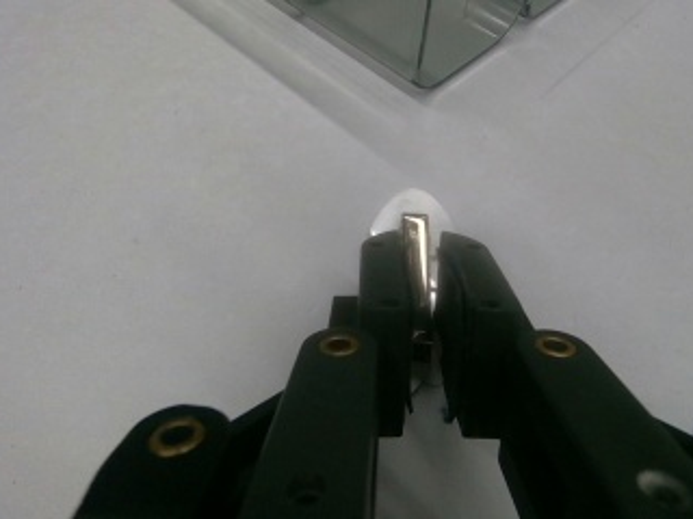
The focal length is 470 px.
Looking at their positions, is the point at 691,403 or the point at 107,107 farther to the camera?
the point at 107,107

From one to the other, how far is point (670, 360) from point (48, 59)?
0.20m

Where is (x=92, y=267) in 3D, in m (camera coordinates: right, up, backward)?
(-0.062, -0.002, -0.119)

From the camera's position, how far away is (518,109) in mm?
150

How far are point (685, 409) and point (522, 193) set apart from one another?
67 mm

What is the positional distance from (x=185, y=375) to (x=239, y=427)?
0.05m

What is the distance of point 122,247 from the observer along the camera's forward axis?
0.12 metres

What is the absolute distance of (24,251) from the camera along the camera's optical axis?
0.12 meters

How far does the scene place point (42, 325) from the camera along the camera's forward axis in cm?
11.2

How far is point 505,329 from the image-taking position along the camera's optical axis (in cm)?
7.2

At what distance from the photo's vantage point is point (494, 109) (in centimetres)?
14.9

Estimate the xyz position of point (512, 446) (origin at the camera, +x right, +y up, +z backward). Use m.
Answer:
(0.025, -0.029, -0.070)

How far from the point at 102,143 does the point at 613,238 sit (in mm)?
147

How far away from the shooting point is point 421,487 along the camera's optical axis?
91 mm

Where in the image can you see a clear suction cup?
(408,215)

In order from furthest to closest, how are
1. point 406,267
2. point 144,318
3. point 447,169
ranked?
1. point 447,169
2. point 144,318
3. point 406,267

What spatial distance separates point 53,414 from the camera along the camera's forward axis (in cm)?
10.1

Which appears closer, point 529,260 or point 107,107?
point 529,260
